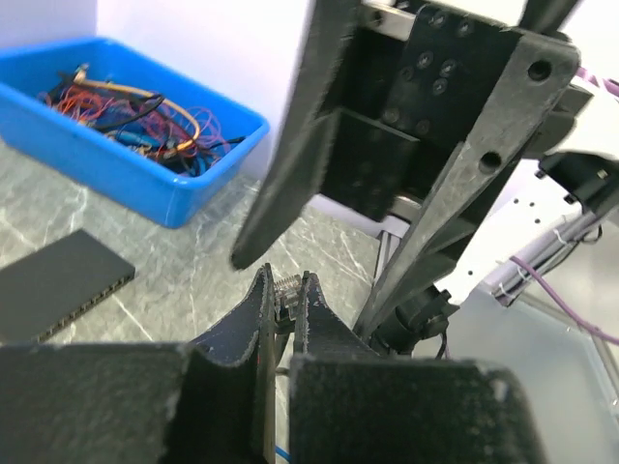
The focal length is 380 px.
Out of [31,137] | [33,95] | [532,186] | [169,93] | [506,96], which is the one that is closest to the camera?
[506,96]

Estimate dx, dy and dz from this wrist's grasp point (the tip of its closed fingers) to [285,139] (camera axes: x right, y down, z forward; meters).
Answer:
(-0.003, -0.055, 0.000)

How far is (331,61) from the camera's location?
0.485ft

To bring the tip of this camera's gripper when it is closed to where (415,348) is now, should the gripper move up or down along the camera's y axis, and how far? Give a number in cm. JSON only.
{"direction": "down", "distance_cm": 16.5}

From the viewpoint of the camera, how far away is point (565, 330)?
84.5 cm

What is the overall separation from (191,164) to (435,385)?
0.717m

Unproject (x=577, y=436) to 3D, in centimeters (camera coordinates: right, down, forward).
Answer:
(45.4, 34.0, 63.1)

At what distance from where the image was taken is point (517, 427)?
30 millimetres

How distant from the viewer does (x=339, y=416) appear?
0.100ft

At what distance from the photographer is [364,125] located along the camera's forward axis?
0.565ft

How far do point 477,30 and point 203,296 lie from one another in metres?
0.491

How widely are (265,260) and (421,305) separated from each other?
0.877ft

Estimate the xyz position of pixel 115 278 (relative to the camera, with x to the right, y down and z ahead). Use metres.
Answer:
(-0.249, 0.058, 0.487)

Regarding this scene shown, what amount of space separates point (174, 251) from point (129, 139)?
0.221 m

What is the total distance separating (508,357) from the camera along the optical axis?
70.6cm

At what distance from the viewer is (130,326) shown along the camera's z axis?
474mm

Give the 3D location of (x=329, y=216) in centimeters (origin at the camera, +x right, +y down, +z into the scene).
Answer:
(4.5, -3.9, 81.3)

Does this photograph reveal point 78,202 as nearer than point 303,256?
Yes

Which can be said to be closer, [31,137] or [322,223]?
[31,137]

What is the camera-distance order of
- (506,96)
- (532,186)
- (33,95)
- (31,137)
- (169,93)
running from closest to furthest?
(506,96), (532,186), (31,137), (33,95), (169,93)

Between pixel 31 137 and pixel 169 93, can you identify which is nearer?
pixel 31 137

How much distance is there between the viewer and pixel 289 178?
149mm

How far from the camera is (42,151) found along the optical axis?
587 mm

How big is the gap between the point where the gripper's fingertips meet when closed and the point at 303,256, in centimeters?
54.2

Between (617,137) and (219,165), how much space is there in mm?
480

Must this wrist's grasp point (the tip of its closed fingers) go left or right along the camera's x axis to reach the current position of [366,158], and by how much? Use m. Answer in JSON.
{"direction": "right", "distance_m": 0.033}

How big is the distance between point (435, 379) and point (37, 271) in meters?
0.539
